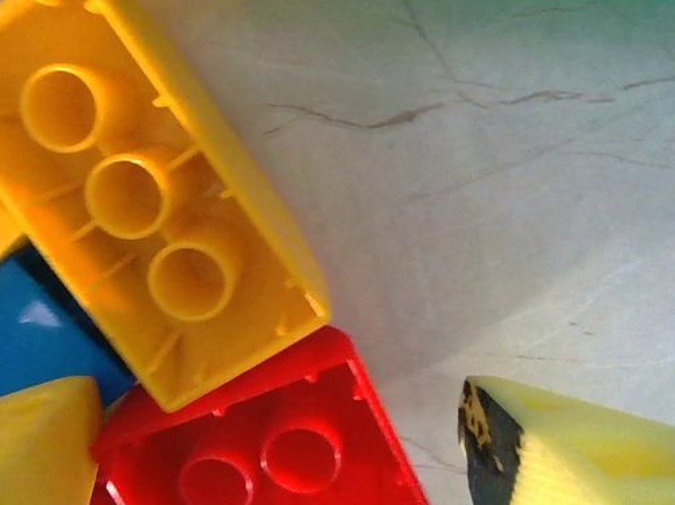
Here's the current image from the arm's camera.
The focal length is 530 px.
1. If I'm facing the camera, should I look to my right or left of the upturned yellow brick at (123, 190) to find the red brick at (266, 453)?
left
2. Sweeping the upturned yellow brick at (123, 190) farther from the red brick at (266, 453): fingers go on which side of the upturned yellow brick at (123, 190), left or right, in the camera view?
right
